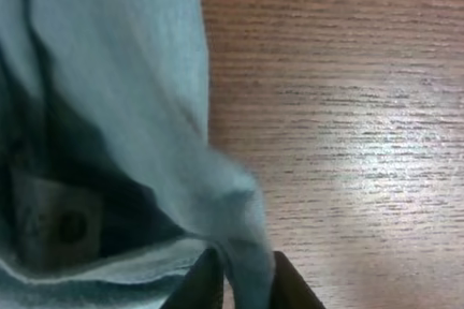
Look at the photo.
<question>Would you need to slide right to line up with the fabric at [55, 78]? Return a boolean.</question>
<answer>False</answer>
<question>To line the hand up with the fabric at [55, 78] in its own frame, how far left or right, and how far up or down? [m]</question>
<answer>Move the gripper 0.047 metres left and 0.049 metres up.</answer>
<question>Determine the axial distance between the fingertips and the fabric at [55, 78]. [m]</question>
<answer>The fabric at [55, 78] is 0.014 metres ahead.</answer>
